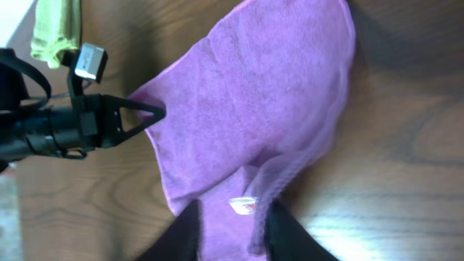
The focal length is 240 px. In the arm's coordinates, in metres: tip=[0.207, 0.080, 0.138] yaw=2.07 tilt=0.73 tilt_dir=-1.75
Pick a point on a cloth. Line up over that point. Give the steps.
Cloth: pixel (250, 93)
Where the gripper would land: (323, 167)
Error right in the image ≈ -0.077 m
Error up in the image ≈ 0.075 m
Image right, in the arm's axes = (cos(yaw), sin(yaw)) = (cos(2.07), sin(2.07)) = (-0.479, 0.878)
Image up, in the arm's axes = (-sin(yaw), cos(yaw)) = (-0.878, -0.479)
Move = error right × image right + error up × image up = -0.077 × (-0.479, 0.878) + 0.075 × (-0.878, -0.479) = (-0.029, -0.104) m
Target = tip + move = (0.207, 0.080) + (-0.029, -0.104) = (0.178, -0.024) m
Distance to move = √((-0.029)² + (-0.104)²) = 0.108 m
Lined up already (within 0.02 m)? 0.108 ≥ 0.02, so no
